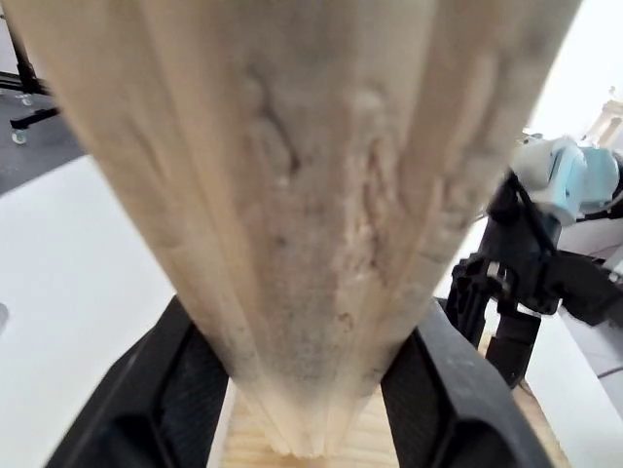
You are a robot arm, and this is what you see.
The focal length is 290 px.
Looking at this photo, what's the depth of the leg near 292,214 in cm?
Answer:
Approximately 4.4 centimeters.
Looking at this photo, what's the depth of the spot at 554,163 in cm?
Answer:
Approximately 22.3 centimeters.
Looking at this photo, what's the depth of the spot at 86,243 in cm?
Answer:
Approximately 28.4 centimeters.
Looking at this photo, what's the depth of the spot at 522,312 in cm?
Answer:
Approximately 23.6 centimeters.
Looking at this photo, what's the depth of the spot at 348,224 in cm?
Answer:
Approximately 4.5 centimeters.
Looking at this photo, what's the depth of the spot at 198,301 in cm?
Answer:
Approximately 5.8 centimeters.
